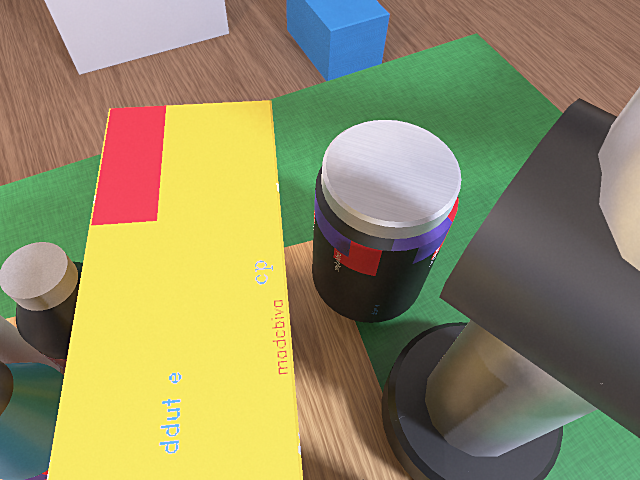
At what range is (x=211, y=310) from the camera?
0.458 feet

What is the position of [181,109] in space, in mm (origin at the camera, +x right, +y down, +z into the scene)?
(-52, -49, 182)

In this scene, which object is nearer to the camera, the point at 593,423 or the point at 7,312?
the point at 593,423

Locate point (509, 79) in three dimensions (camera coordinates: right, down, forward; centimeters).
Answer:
(19.5, -16.5, 50.3)

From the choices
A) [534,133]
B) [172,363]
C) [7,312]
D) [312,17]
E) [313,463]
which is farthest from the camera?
[312,17]

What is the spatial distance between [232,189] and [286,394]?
70 millimetres

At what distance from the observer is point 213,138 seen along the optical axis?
17.5cm

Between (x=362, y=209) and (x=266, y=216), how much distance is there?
103mm

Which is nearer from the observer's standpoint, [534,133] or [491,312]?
[491,312]

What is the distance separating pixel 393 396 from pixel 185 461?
0.194 meters

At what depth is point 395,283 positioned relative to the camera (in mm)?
297

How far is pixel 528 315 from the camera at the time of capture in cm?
14.0

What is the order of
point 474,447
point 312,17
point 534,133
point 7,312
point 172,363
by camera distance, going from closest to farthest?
point 172,363 → point 474,447 → point 7,312 → point 534,133 → point 312,17

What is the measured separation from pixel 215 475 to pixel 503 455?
214 mm

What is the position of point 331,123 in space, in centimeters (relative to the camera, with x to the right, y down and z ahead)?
(1.1, -11.0, 46.1)

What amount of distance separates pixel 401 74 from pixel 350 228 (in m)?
0.295

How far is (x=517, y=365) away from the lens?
0.179m

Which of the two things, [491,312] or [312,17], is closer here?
[491,312]

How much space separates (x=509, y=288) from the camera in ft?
0.457

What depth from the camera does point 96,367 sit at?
130 mm

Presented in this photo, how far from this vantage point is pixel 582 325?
130mm

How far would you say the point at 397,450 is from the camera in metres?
0.292

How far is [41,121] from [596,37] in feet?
6.587
